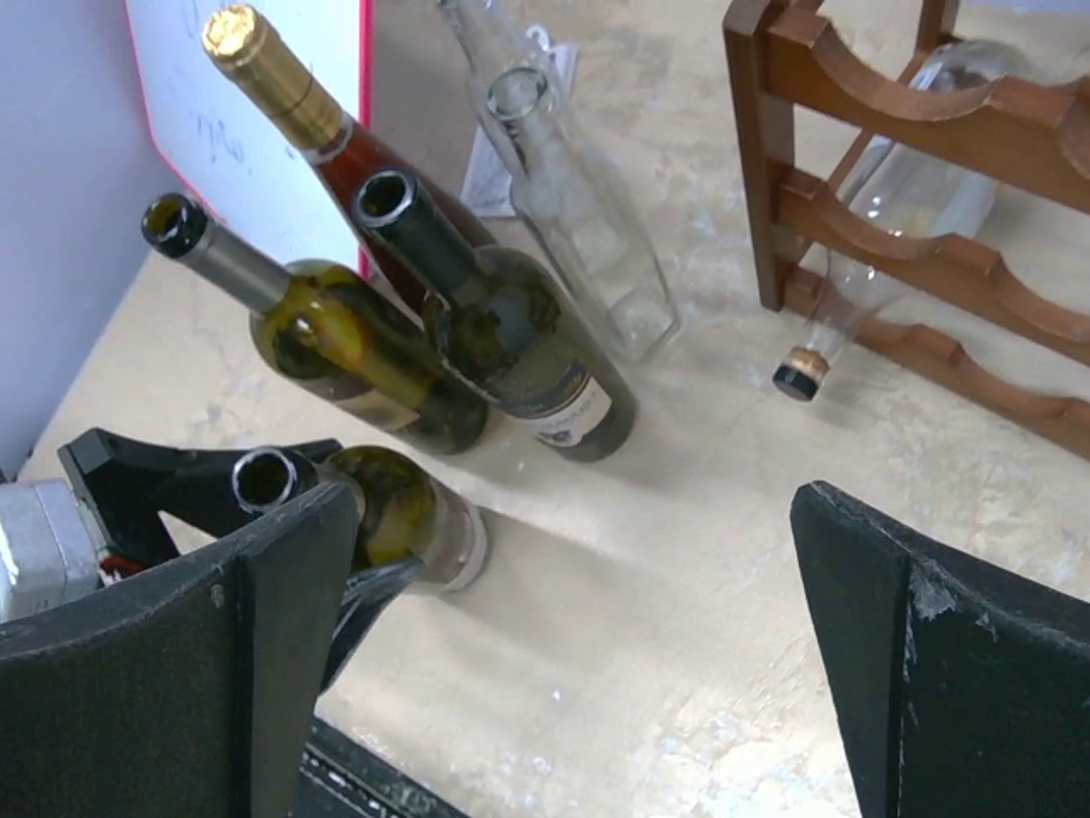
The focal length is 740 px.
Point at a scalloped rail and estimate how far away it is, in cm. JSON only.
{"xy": [1026, 123], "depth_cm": 26.3}
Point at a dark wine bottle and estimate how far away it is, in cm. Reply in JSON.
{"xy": [343, 152], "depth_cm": 36.4}
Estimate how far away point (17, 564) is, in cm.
21.5
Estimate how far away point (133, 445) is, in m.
0.315
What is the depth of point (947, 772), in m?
0.089
